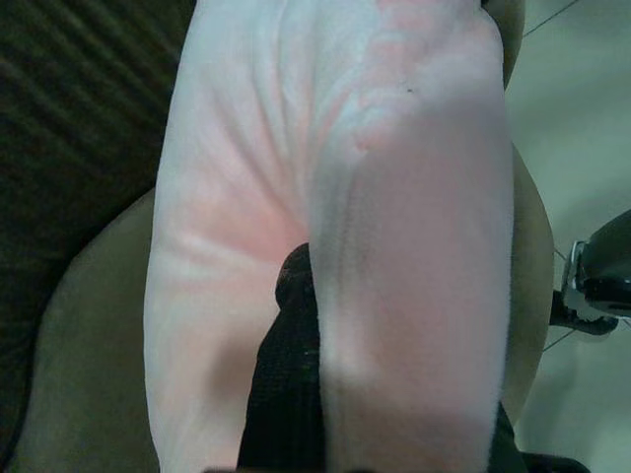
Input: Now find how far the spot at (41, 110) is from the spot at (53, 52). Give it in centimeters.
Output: 6.1 cm
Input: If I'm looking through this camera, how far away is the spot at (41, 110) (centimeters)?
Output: 40.9 cm
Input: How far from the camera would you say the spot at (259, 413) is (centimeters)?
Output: 6.1 cm
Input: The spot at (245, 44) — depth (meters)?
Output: 0.116 m
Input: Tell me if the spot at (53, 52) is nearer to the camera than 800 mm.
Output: Yep
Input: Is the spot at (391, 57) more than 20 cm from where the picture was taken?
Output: Nope
